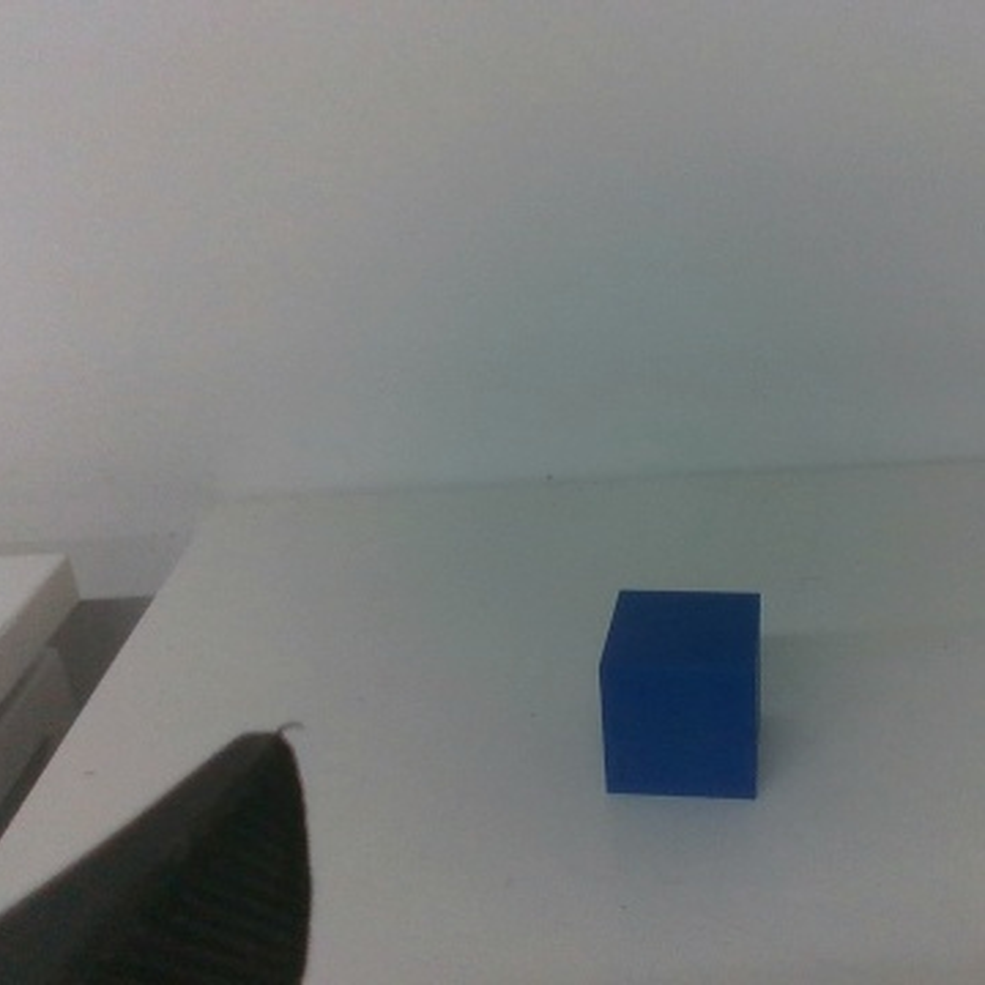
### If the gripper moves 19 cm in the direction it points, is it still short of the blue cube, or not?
Yes.

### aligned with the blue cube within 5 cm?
No.

